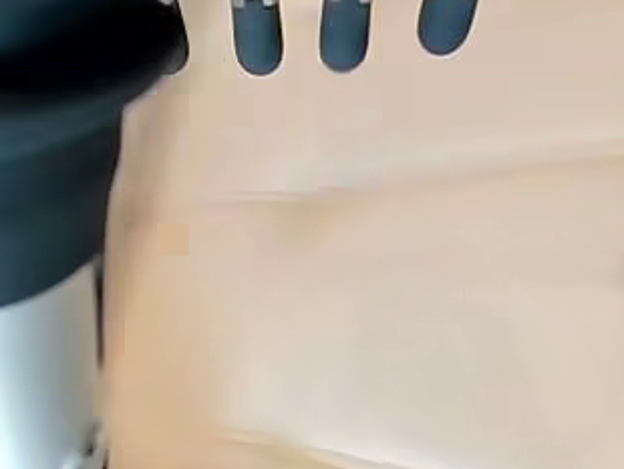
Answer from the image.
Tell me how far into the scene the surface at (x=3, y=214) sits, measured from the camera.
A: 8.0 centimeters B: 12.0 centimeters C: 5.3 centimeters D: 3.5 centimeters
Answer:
C
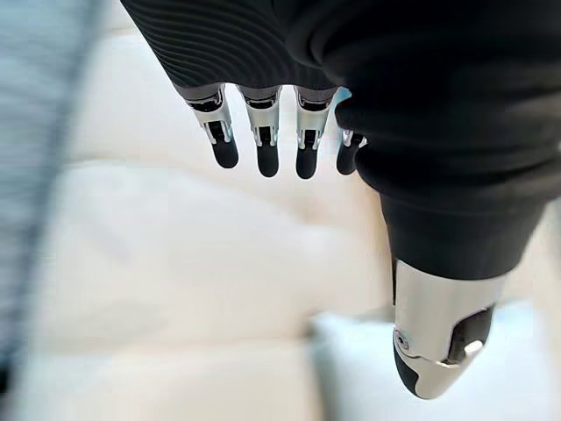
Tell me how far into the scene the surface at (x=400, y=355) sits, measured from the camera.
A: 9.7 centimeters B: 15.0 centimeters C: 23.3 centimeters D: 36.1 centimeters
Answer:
A
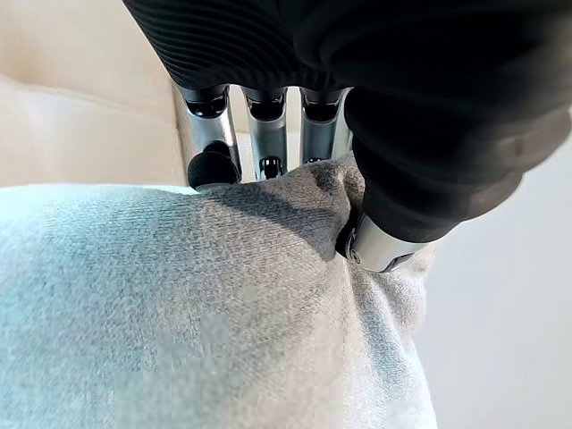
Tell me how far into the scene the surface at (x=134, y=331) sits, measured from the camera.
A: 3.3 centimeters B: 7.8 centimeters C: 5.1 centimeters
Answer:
B
